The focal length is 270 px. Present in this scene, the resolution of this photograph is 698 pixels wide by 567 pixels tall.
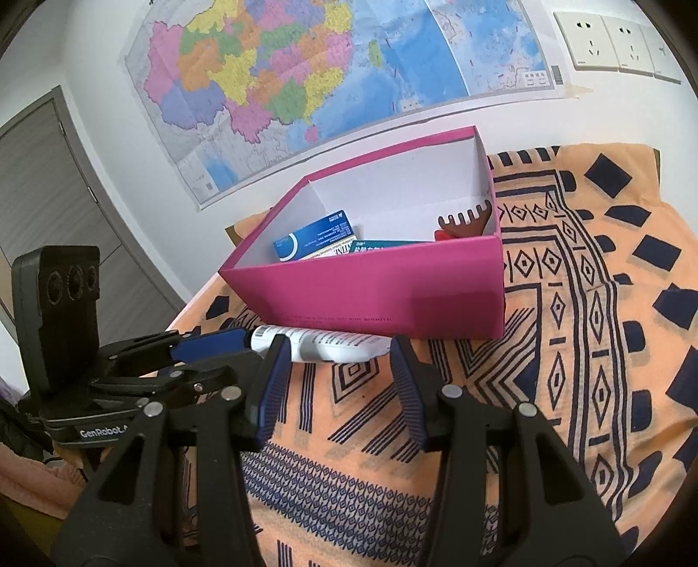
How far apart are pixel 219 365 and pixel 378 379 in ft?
0.459

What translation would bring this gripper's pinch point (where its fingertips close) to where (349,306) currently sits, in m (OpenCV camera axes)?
(0.008, -0.008, 0.104)

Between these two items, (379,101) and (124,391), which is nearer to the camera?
(124,391)

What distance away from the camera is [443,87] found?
11.27 inches

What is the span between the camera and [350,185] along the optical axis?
418 mm

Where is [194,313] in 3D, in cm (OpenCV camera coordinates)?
(-29.5, 8.1, 49.0)

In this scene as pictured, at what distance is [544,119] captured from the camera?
23.9cm

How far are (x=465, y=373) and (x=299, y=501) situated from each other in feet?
0.541

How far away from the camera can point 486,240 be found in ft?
0.440

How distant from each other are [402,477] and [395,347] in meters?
0.113

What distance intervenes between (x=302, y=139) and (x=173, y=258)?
105.3 centimetres

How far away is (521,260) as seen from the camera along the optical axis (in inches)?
9.21

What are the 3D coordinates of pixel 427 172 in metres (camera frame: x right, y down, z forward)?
(0.128, -0.145, 0.350)

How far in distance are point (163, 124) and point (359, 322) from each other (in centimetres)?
77.0

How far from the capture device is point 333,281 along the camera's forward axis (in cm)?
21.4

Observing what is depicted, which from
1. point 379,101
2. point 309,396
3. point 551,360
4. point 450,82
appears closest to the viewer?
point 551,360

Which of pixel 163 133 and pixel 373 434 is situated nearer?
pixel 373 434

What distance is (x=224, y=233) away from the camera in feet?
2.545

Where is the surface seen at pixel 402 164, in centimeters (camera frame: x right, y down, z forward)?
(9.2, -15.8, 35.6)

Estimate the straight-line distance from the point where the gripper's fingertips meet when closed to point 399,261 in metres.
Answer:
0.073

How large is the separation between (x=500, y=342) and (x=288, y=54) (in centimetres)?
49.6

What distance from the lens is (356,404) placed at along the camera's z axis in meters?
0.206

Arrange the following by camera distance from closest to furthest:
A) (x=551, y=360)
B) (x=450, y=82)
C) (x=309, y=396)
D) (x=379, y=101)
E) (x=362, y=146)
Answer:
1. (x=551, y=360)
2. (x=309, y=396)
3. (x=450, y=82)
4. (x=379, y=101)
5. (x=362, y=146)

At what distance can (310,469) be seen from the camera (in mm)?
171

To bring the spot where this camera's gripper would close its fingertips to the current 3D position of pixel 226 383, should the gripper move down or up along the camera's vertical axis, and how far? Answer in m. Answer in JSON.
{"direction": "down", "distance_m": 0.021}

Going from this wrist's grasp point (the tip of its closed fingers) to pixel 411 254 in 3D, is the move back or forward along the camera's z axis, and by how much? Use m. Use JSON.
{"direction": "forward", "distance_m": 0.035}

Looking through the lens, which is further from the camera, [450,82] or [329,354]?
[450,82]
